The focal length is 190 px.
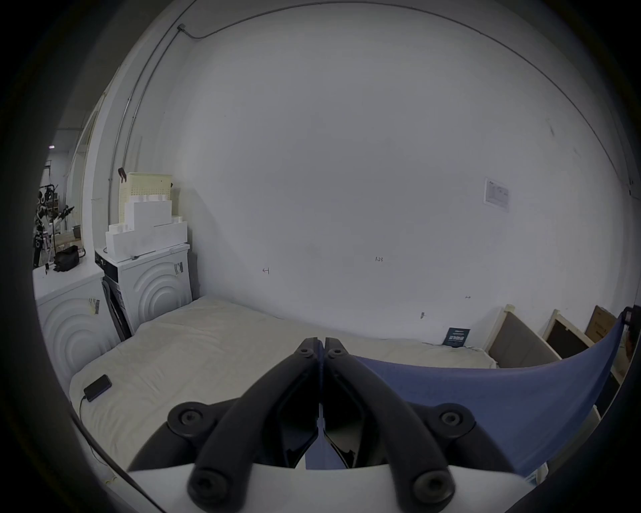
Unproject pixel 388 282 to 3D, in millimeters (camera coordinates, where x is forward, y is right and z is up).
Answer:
(990, 369, -136)

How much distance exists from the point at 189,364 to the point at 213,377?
0.13 m

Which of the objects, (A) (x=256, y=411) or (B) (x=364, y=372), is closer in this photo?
(A) (x=256, y=411)

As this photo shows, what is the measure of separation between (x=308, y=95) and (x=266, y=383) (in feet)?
4.18

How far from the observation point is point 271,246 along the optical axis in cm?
109.3

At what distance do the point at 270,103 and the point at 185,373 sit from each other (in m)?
1.50

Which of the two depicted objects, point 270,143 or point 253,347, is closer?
point 253,347

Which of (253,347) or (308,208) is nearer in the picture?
(253,347)

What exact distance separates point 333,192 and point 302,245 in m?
0.34

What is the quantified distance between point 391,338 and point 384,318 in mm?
142

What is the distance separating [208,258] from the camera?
1224 mm

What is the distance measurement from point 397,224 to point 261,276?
0.85m

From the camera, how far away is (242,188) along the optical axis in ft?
3.47

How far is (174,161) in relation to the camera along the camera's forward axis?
1141 millimetres

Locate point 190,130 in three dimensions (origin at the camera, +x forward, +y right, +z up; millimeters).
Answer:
(1054, -1054, 1022)

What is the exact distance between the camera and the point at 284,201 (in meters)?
1.02

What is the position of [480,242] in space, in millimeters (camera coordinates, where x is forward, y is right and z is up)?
(826, 905, 85)

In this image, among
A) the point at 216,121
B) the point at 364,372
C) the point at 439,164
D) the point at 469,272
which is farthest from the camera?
the point at 216,121

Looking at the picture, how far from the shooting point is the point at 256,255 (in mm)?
1129

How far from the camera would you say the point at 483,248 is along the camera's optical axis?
32.58 inches

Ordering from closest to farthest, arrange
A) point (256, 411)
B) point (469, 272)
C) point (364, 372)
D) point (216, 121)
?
point (256, 411)
point (364, 372)
point (469, 272)
point (216, 121)

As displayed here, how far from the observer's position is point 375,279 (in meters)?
1.00

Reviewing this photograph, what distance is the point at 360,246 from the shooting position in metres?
0.98
